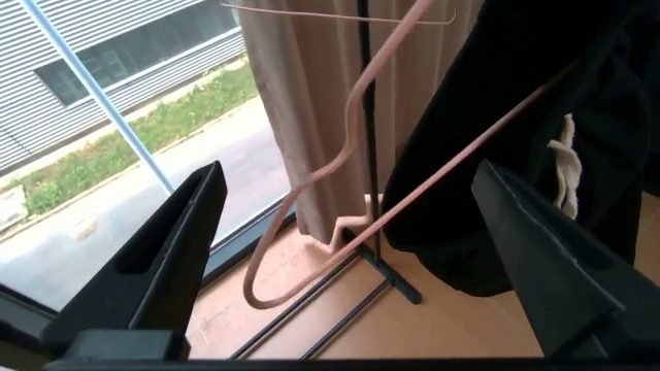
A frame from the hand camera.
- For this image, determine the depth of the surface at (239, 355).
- About 114 cm.
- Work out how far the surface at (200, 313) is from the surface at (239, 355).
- About 25 cm.
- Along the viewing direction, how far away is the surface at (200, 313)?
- About 128 cm.
